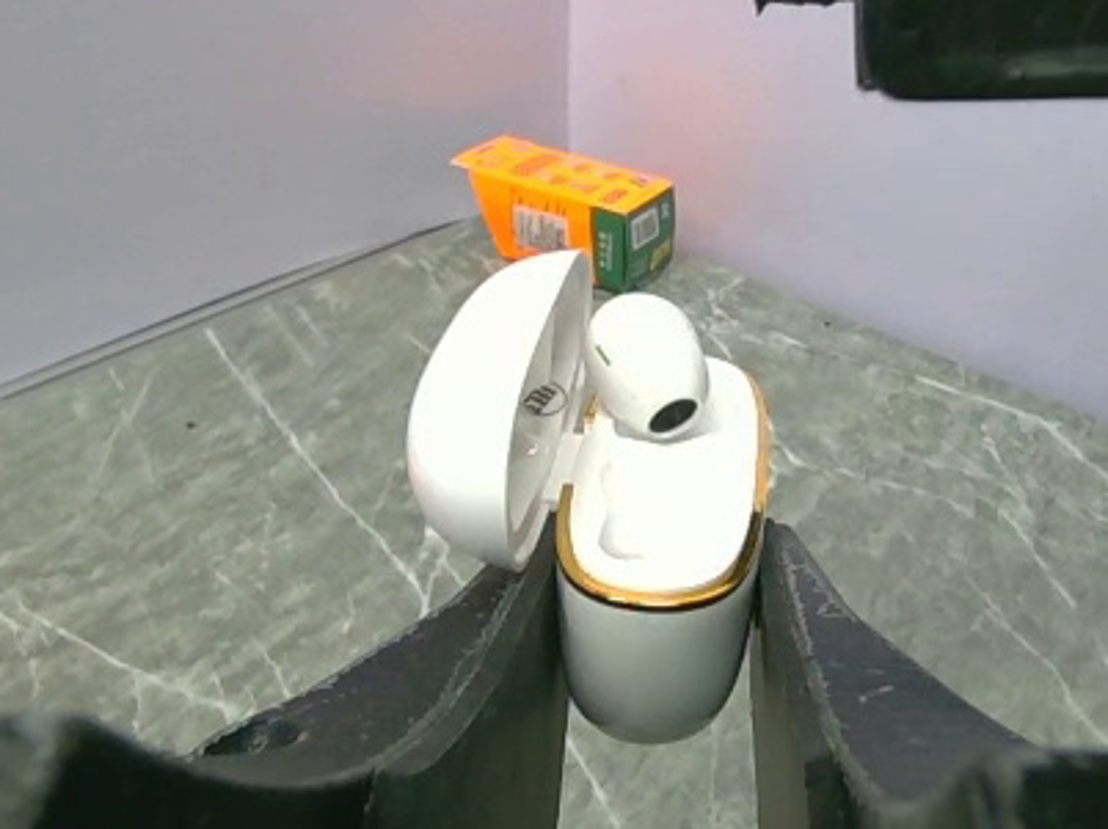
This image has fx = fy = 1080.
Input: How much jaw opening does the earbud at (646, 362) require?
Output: 1.5 centimetres.
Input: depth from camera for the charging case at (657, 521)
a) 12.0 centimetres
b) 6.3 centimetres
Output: a
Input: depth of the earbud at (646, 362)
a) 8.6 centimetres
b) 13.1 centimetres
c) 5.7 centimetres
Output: b
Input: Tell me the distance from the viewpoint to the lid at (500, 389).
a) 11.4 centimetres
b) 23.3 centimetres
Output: a
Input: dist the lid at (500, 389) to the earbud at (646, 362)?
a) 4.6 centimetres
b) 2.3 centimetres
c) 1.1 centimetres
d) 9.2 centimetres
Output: b
